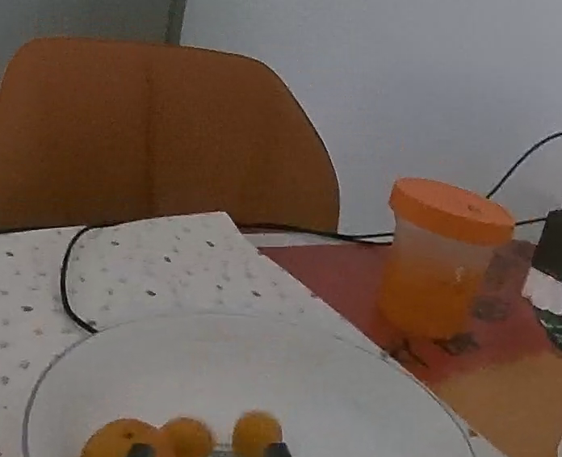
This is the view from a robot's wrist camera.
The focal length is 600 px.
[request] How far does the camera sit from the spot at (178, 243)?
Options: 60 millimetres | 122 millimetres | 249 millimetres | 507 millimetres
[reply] 507 millimetres
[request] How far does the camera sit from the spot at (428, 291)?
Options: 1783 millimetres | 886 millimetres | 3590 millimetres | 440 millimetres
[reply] 440 millimetres
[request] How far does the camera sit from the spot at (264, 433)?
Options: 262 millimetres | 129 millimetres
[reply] 262 millimetres
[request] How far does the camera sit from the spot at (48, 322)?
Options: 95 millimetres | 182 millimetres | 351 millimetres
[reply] 351 millimetres
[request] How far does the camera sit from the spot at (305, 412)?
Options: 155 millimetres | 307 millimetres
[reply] 307 millimetres
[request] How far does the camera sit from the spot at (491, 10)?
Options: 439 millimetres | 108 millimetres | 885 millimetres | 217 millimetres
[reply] 885 millimetres
